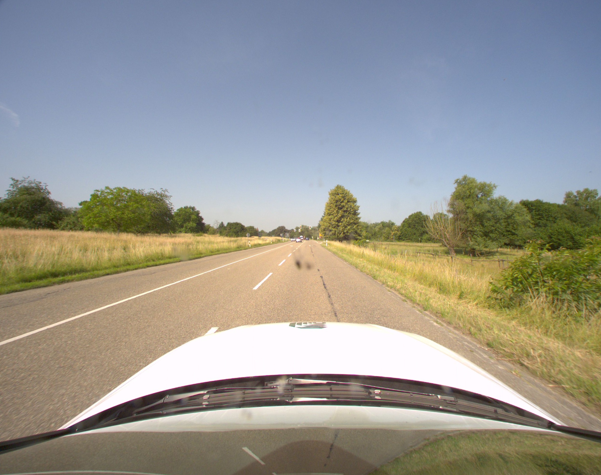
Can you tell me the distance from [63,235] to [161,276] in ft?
79.7

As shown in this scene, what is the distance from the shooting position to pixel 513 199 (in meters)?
46.3

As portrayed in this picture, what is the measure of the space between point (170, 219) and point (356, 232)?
145 ft

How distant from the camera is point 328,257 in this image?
17128 millimetres

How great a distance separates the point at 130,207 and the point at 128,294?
36.3m

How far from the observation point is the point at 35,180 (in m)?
49.2

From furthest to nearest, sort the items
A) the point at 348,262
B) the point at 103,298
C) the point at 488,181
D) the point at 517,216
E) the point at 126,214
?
the point at 488,181 → the point at 517,216 → the point at 126,214 → the point at 348,262 → the point at 103,298

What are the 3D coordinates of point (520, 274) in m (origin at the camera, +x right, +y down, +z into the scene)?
(5.55, 0.92, 5.61)

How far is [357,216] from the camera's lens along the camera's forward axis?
5241cm

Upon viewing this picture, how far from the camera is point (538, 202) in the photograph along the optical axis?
65.1 m

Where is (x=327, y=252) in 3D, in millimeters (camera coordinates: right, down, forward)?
(2726, 1465, 22867)

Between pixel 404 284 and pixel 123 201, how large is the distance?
129 feet

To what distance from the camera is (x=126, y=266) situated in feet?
43.6

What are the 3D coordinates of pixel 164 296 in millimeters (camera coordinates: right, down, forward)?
(-3545, 1520, 5975)

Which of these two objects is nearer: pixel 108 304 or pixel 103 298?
pixel 108 304

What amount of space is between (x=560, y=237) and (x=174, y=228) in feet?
320

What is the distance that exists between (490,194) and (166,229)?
7488 cm

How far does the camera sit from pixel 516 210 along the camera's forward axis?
4362cm

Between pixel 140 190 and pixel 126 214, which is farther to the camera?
pixel 140 190

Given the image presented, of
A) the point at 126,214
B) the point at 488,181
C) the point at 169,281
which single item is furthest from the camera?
the point at 488,181

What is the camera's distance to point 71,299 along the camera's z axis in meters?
5.70

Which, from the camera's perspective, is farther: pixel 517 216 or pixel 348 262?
pixel 517 216

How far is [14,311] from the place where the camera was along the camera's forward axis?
4827 mm
